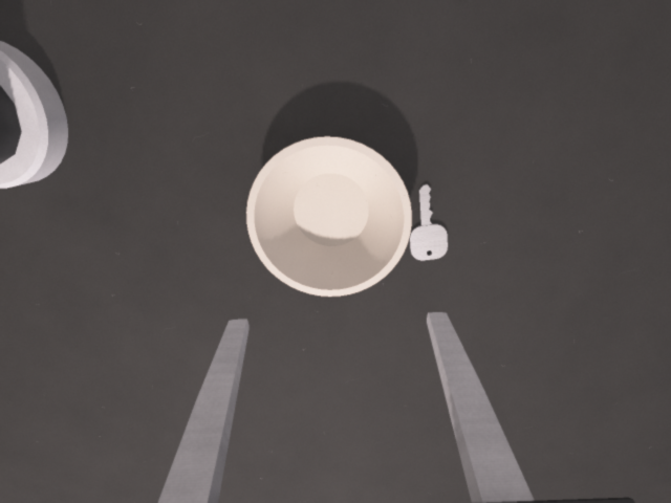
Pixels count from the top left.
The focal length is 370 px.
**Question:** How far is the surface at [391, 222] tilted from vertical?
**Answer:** 35 deg

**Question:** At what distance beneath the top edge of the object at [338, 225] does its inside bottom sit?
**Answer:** 2.8 centimetres

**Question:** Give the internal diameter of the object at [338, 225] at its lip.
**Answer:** 9.2 centimetres

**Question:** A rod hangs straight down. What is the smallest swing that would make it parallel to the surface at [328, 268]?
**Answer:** 37 deg

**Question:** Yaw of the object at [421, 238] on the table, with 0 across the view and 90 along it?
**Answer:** 82 deg

